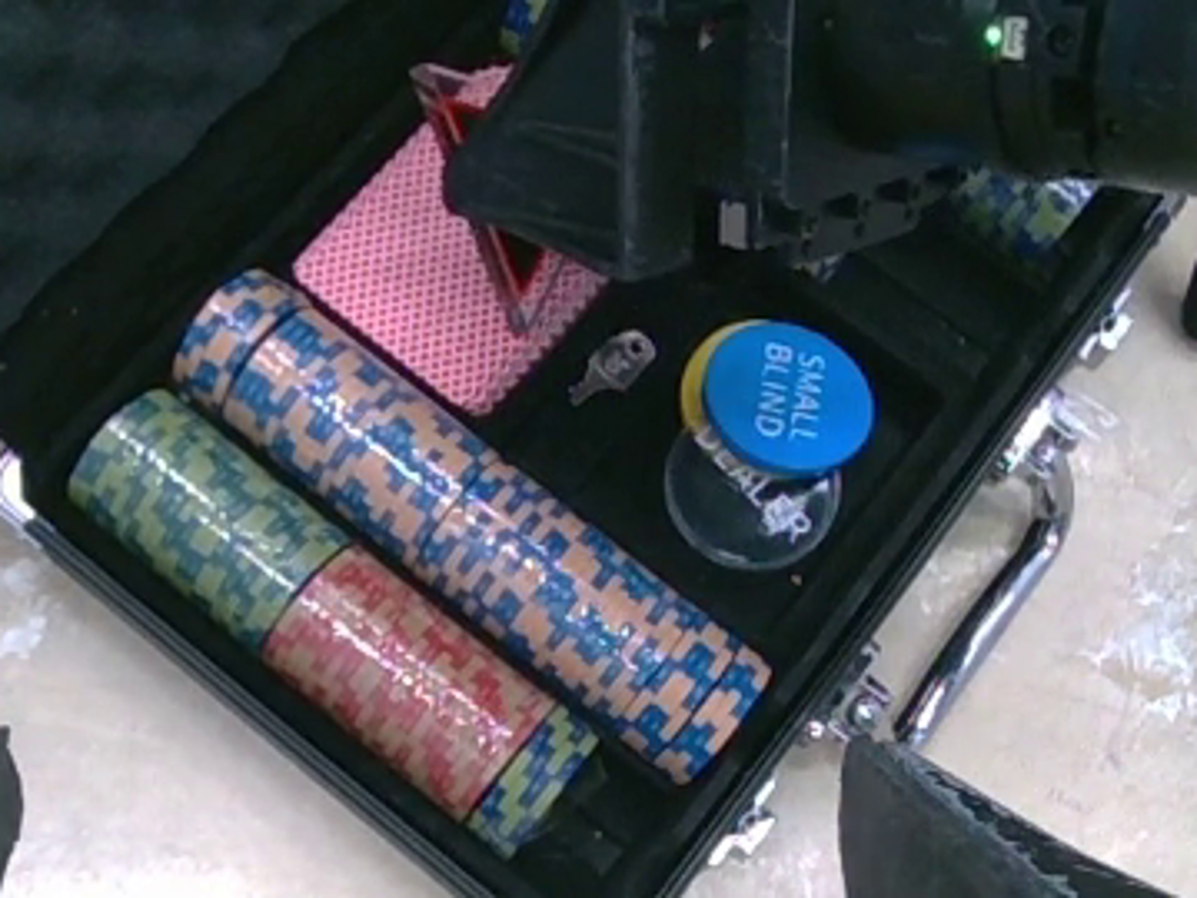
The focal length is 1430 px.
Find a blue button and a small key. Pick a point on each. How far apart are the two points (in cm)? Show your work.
Blue button: pixel (789, 394), depth ≈ 40.8 cm
Small key: pixel (623, 354), depth ≈ 42.4 cm
Difference across the image ≈ 4.8 cm
Depth difference = 42.4 - 40.8 = 1.6 cm
Total distance = √(difference across the image² + depth difference²) = √(4.8² + 1.6²) = 5.1 cm
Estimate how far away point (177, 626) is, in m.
0.37
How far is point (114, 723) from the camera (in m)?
0.39
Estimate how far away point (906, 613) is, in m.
0.42
